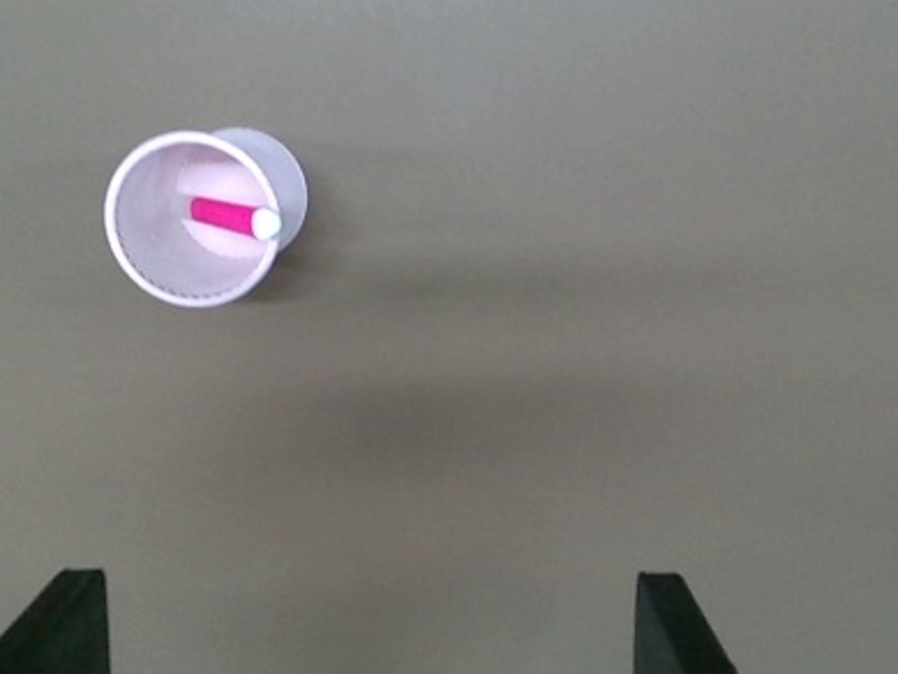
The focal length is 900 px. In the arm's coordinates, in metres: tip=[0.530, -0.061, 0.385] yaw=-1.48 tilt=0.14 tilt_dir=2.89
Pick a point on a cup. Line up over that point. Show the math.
Cup: at (155, 266)
Where the gripper would land: (444, 215)
Offset right in the picture ≈ -0.153 m
Offset up in the picture ≈ -0.012 m
Picture right, in the arm's axes = (cos(yaw), sin(yaw)) = (cos(-1.48), sin(-1.48)) = (0.091, -0.996)
Picture up, in the arm's axes = (-sin(yaw), cos(yaw)) = (0.996, 0.091)
Move = offset right · picture right + offset up · picture up = -0.153 · (0.091, -0.996) + (-0.012) · (0.996, 0.091) = (-0.026, 0.151) m
Goal = tip + move = (0.530, -0.061) + (-0.026, 0.151) = (0.504, 0.090) m
Length of the move = √((-0.026)² + 0.151²) = 0.153 m
Lined up before the move (within 0.02 m)? 0.153 ≥ 0.02, so no
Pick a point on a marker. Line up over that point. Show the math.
Marker: at (232, 218)
Where the gripper would land: (444, 215)
Offset right in the picture ≈ -0.112 m
Offset up in the picture ≈ 0.012 m
Picture right, in the arm's axes = (cos(yaw), sin(yaw)) = (cos(-1.48), sin(-1.48)) = (0.091, -0.996)
Picture up, in the arm's axes = (-sin(yaw), cos(yaw)) = (0.996, 0.091)
Move = offset right · picture right + offset up · picture up = -0.112 · (0.091, -0.996) + 0.012 · (0.996, 0.091) = (0.002, 0.113) m
Goal = tip + move = (0.530, -0.061) + (0.002, 0.113) = (0.532, 0.052) m
Length of the move = √(0.002² + 0.113²) = 0.113 m
Lined up before the move (within 0.02 m)? 0.113 ≥ 0.02, so no
